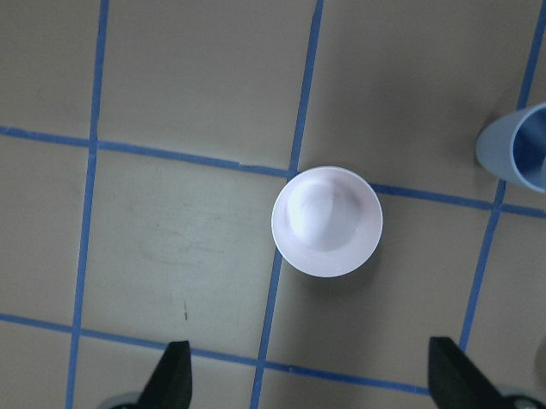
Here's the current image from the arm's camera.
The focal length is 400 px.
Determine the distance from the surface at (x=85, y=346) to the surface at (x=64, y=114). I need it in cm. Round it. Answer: That's roughly 29 cm.
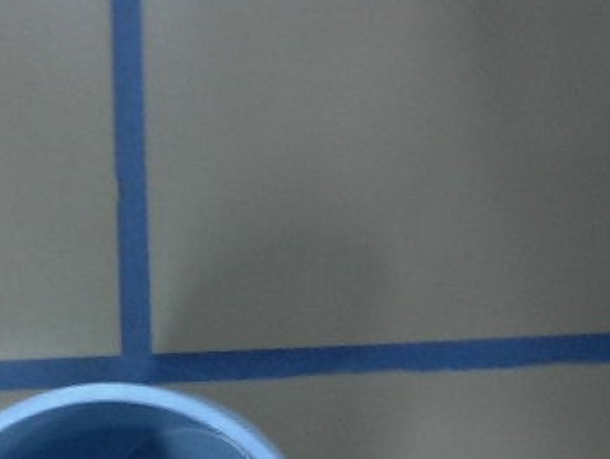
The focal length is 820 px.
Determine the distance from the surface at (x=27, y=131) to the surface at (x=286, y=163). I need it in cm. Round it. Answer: That's roughly 8 cm.
